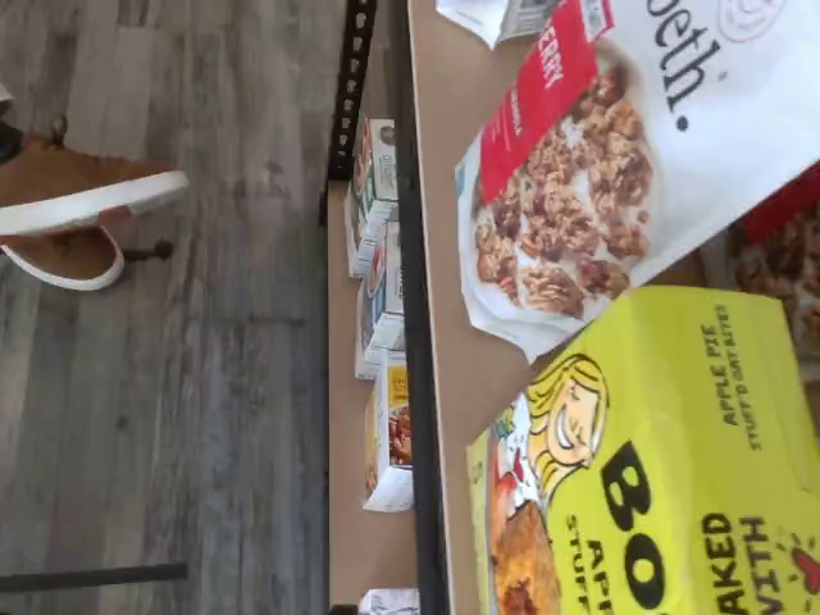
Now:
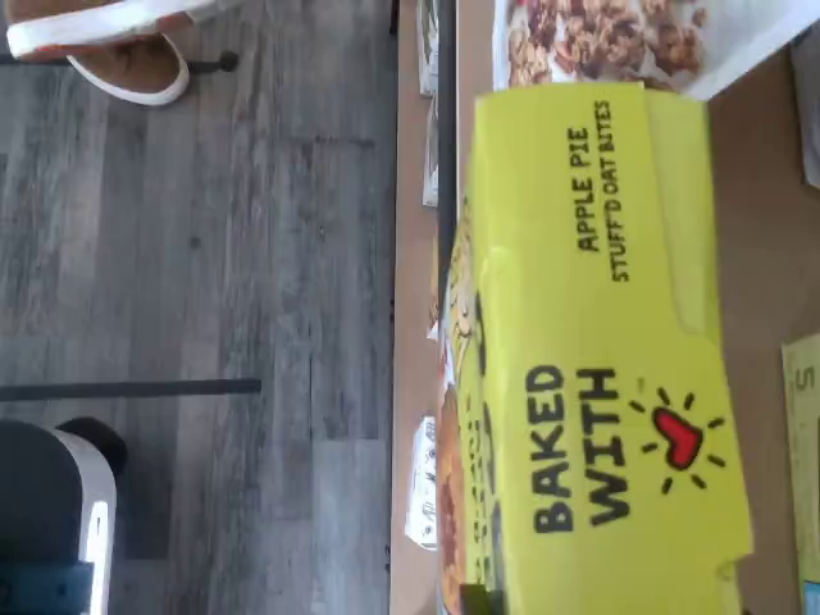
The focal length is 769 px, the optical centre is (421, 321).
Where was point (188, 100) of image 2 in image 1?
[122, 286]
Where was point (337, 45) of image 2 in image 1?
[269, 235]
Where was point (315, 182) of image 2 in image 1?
[247, 360]
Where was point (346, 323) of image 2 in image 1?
[278, 499]
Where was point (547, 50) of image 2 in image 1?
[513, 240]
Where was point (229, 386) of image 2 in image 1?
[154, 572]
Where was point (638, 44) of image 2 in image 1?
[593, 236]
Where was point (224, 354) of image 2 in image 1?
[150, 538]
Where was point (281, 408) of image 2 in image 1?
[209, 593]
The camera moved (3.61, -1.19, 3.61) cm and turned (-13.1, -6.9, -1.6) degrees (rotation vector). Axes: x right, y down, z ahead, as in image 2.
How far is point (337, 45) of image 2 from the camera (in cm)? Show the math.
Same point in image 1: (269, 235)
Lens distortion: small
Corrected for the turn = (269, 235) rotated by (13.1, 6.9, 1.6) degrees = (363, 49)
Parallax in x = 363 - 337 = 26 px
Pixels from centre = 363 - 421 = -58 px
Depth = (focal length × move right - pixels from centre × move ahead) / parallax = (769 × 3.61 - (-58) × 3.61) / 26 = (2776.09 - (-209.38)) / 26 = 2985.47 / 26 = 114.8 cm
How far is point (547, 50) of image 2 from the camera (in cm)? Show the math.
Same point in image 1: (513, 240)
Lens distortion: small
Corrected for the turn = (513, 240) rotated by (13.1, 6.9, 1.6) degrees = (622, 54)
Parallax in x = 622 - 547 = 75 px
Pixels from centre = 622 - 421 = 201 px
Depth = (focal length × move right - pixels from centre × move ahead) / parallax = (769 × 3.61 - 201 × 3.61) / 75 = (2776.09 - 725.61) / 75 = 2050.48 / 75 = 27.3 cm
